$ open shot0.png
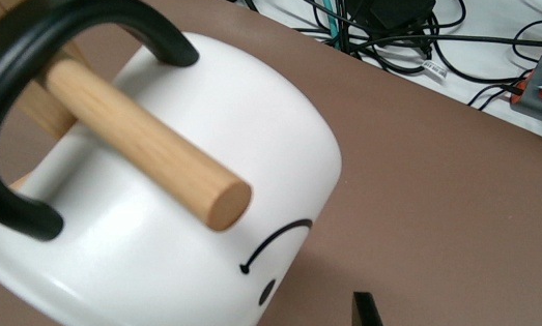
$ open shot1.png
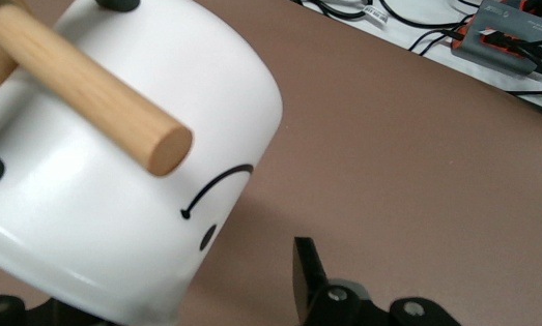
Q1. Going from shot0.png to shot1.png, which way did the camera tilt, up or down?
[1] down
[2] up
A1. 1

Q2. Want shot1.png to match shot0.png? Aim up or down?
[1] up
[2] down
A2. 1

